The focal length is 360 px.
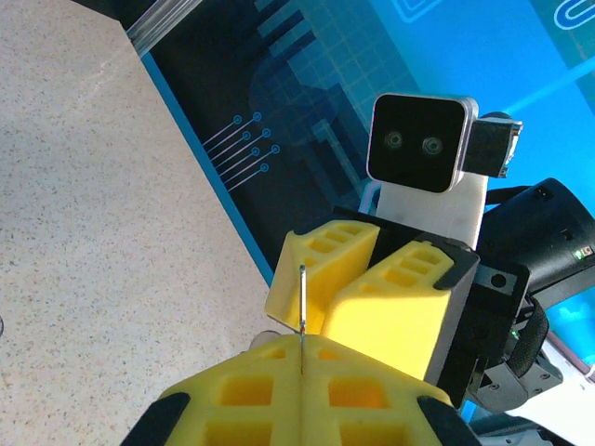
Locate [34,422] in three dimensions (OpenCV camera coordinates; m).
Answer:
(-0.212, 0.162, 0.290)

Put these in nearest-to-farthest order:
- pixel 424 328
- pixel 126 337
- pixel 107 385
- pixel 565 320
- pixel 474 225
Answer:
pixel 424 328, pixel 474 225, pixel 107 385, pixel 126 337, pixel 565 320

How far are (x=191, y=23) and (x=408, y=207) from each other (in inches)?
28.59

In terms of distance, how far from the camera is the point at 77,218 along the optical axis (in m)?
0.41

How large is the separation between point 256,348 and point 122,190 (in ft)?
1.56

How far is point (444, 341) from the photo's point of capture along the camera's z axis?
4.74 inches

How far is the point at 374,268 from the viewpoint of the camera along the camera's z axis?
0.12 meters

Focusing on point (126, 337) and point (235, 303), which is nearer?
point (126, 337)

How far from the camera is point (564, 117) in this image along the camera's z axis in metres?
0.56

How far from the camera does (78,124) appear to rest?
0.48 metres

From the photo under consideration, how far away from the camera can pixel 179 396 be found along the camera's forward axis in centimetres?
6.2

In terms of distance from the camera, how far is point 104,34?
0.63m

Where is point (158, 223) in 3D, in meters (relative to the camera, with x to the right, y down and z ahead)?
(-0.201, 0.001, 0.524)

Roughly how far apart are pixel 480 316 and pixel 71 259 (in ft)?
1.29

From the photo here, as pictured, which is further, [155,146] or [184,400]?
[155,146]

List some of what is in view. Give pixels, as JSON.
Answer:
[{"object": "key", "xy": [302, 298]}]

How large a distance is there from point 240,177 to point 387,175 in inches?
23.54

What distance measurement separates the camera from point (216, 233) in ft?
2.08
